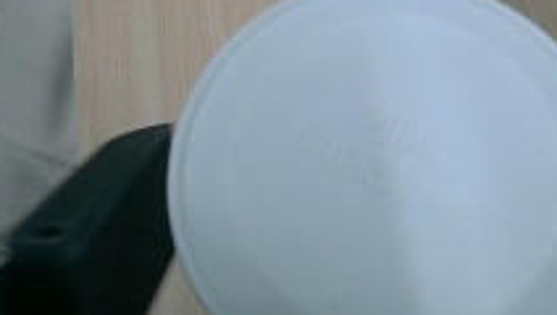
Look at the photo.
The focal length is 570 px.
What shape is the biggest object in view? It is round, like a flat disc with a slightly raised rim.
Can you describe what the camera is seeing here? A large, pale disc with faint raised lettering fills much of the view, above a light wood-grain surface. A dark, blocky object sits at the lower left, and there is some greyish material along the left edge. The image is rather blurry.
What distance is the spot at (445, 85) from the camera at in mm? 81 millimeters.
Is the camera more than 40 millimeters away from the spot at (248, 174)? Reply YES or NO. YES.
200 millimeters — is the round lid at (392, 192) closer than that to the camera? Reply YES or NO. YES.
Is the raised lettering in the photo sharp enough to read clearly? No, it's faint and blurry
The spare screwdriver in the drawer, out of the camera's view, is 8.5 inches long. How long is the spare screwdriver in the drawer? 8.5 inches
